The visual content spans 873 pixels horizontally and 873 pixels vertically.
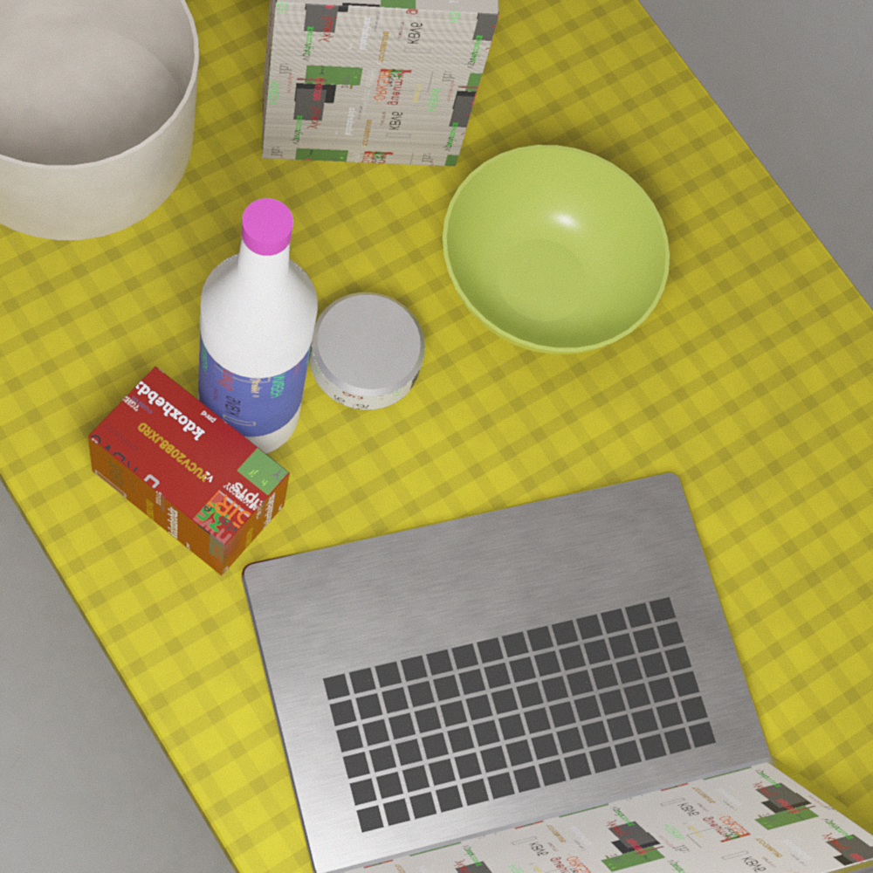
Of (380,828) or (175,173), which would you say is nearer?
(380,828)

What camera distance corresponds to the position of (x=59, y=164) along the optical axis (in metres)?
1.411

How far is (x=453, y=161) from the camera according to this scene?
1453mm

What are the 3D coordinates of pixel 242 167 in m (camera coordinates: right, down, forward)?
(-0.153, -0.212, 1.436)

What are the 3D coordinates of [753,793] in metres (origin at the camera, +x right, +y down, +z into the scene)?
(0.217, 0.244, 1.246)

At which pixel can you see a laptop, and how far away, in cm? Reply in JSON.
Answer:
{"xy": [532, 700], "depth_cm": 129.9}

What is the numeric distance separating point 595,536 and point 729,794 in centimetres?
21.6

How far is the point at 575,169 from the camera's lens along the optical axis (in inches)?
55.99

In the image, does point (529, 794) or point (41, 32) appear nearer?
point (529, 794)

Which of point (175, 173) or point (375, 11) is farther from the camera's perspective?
point (175, 173)

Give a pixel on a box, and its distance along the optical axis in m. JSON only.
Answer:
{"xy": [373, 79], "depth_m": 1.336}

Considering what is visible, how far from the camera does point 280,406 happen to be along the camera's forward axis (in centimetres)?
127.4

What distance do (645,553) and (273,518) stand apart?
0.276m

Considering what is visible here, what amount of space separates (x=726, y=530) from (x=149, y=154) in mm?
512

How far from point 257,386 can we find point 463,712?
10.85 inches

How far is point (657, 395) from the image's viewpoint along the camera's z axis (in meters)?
1.413

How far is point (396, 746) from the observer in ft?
4.181

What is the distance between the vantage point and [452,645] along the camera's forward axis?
4.288 feet

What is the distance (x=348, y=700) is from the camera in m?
1.282
